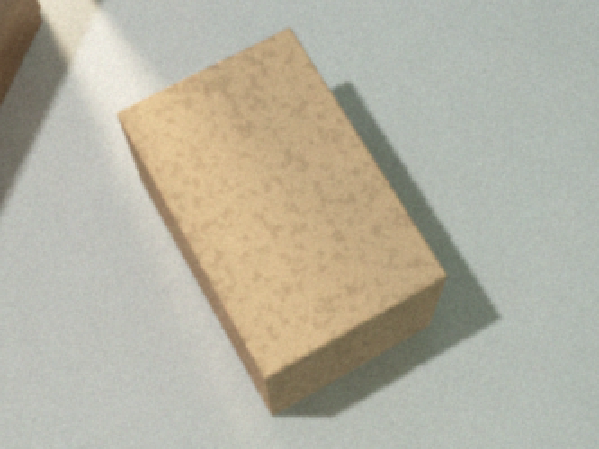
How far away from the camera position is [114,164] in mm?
564

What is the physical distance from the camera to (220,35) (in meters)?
0.58

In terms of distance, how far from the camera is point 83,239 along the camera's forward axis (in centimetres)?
55.2

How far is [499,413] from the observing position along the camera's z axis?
525 millimetres

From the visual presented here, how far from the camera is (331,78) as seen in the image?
577 mm

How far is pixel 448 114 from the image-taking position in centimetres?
57.0
